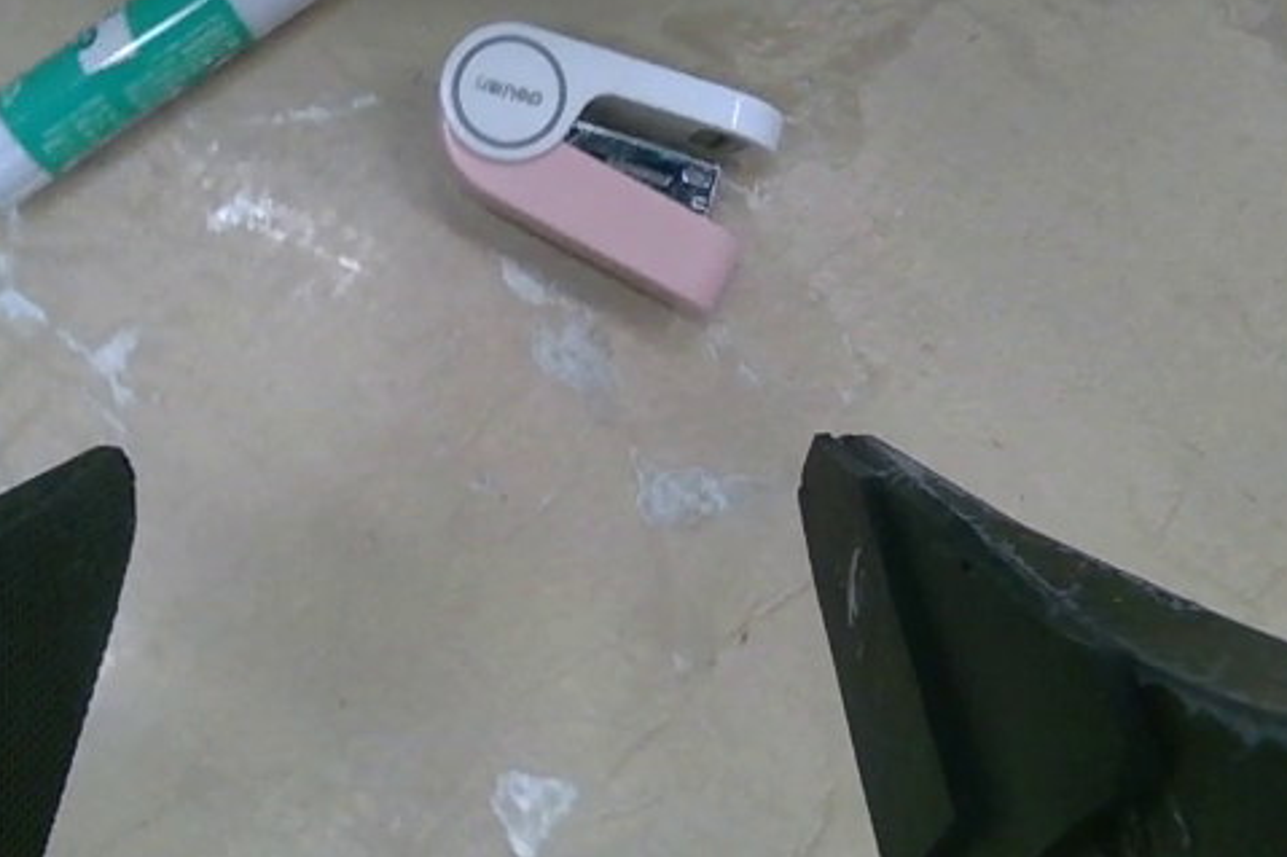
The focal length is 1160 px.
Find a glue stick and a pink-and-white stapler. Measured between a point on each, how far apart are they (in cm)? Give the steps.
Glue stick: at (146, 55), depth: about 21.9 cm
Pink-and-white stapler: at (589, 135), depth: about 22.0 cm
Difference in the image plane: about 8.6 cm
Depth difference = 22.0 - 21.9 = 0.1 cm
Total distance = sqrt(difference in the image plane^2 + depth difference^2) = sqrt(8.6^2 + 0.1^2) = 8.6 cm
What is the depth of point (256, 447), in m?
0.23
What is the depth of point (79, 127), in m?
0.22
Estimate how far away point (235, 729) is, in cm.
22.8
